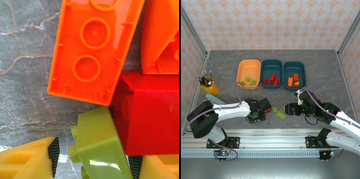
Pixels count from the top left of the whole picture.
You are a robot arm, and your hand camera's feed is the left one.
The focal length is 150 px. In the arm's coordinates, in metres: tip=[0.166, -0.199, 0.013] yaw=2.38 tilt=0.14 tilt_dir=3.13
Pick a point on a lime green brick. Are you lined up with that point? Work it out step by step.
Lime green brick: pixel (99, 143)
Going straight down, the gripper lands at: (93, 144)
Error right in the image ≈ 0.001 m
Error up in the image ≈ 0.021 m
Image right, in the arm's axes = (cos(yaw), sin(yaw)) = (cos(2.38), sin(2.38)) = (-0.724, 0.690)
Image up, in the arm's axes = (-sin(yaw), cos(yaw)) = (-0.690, -0.724)
Move = error right × image right + error up × image up = 0.001 × (-0.724, 0.690) + 0.021 × (-0.690, -0.724) = (-0.015, -0.015) m
Goal = tip + move = (0.166, -0.199) + (-0.015, -0.015) = (0.151, -0.214) m
Length of the move = √((-0.015)² + (-0.015)²) = 0.021 m
Lined up (within 0.02 m)? 0.021 ≥ 0.02, so no
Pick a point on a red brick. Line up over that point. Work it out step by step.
Red brick: pixel (164, 116)
Going straight down, the gripper lands at: (93, 144)
Error right in the image ≈ 0.027 m
Error up in the image ≈ 0.034 m
Image right, in the arm's axes = (cos(yaw), sin(yaw)) = (cos(2.38), sin(2.38)) = (-0.724, 0.690)
Image up, in the arm's axes = (-sin(yaw), cos(yaw)) = (-0.690, -0.724)
Move = error right × image right + error up × image up = 0.027 × (-0.724, 0.690) + 0.034 × (-0.690, -0.724) = (-0.043, -0.006) m
Goal = tip + move = (0.166, -0.199) + (-0.043, -0.006) = (0.123, -0.205) m
Length of the move = √((-0.043)² + (-0.006)²) = 0.043 m
Lined up to begin with (within 0.02 m)? 0.043 ≥ 0.02, so no
